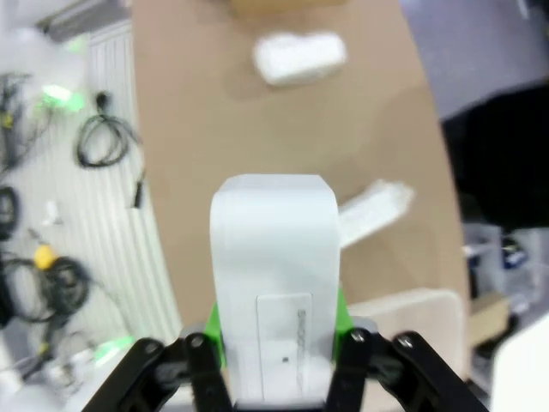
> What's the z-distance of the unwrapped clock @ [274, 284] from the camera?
Close to 11.7 cm.
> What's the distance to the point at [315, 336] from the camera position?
The camera is 12.4 cm from the point at [315, 336].
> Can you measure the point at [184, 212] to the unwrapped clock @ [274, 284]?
I'd say 48.0 cm.
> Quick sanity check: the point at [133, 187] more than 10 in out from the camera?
Yep
